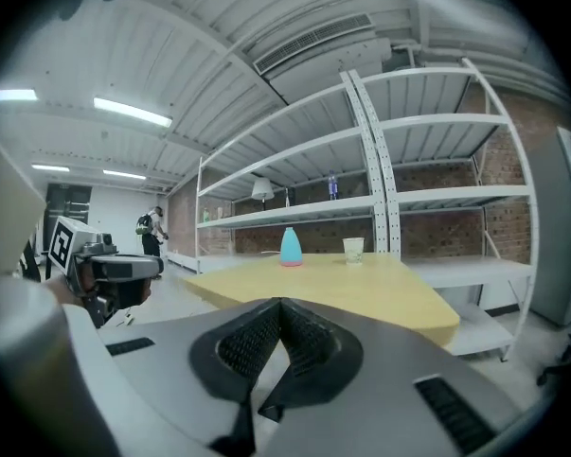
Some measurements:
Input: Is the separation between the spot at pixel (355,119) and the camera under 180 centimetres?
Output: yes
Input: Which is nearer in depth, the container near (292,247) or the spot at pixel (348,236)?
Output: the container near (292,247)
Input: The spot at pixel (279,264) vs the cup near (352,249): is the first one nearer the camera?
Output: no
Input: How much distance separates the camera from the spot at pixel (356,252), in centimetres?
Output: 44.2 centimetres
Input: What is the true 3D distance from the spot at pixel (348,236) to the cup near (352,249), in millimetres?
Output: 952 millimetres
